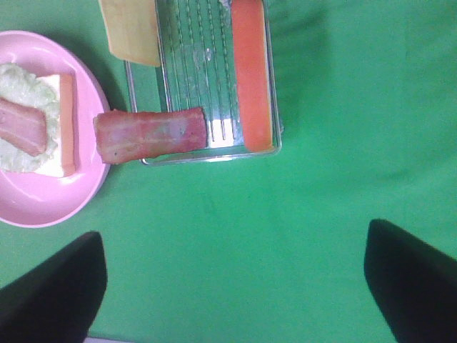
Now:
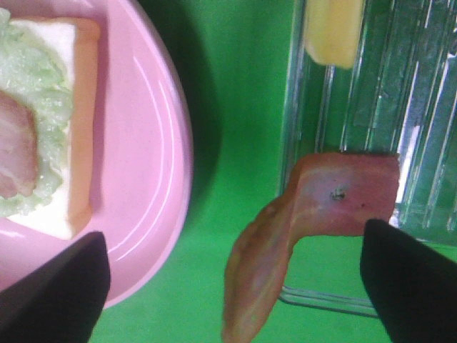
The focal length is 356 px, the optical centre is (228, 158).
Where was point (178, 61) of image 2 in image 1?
[106, 85]
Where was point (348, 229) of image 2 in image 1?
[188, 146]
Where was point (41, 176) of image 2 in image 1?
[48, 143]
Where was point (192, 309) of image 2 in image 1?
[133, 222]
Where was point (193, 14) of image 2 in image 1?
[109, 65]
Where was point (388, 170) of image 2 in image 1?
[198, 114]
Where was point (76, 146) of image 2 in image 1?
[63, 127]
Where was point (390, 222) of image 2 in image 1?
[208, 140]
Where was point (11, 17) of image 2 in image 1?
[36, 77]
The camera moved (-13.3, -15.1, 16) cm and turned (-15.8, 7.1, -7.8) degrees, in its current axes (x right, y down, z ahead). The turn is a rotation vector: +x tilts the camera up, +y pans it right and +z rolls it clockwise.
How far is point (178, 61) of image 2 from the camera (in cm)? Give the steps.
Match in image 1: (106, 85)
Lens distortion: small
Without the rotation = (106, 85) rotated by (15.8, -7.1, 7.8) degrees = (57, -57)
Disparity in x = 57 - 178 = -121 px
Pixels from centre = 57 - 228 = -171 px
Depth = (focal length × move right - pixels from centre × move ahead) / disparity = (356 × (-13.3) - (-171) × 16) / (-121) = (-4734.8 - (-2736)) / (-121) = -1998.8 / (-121) = 16.5 cm
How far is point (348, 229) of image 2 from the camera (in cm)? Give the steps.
Match in image 1: (188, 146)
Lens distortion: small
Without the rotation = (188, 146) rotated by (15.8, -7.1, 7.8) degrees = (148, 34)
Disparity in x = 148 - 348 = -200 px
Pixels from centre = 148 - 228 = -80 px
Depth = (focal length × move right - pixels from centre × move ahead) / disparity = (356 × (-13.3) - (-80) × 16) / (-200) = (-4734.8 - (-1280)) / (-200) = -3454.8 / (-200) = 17.3 cm
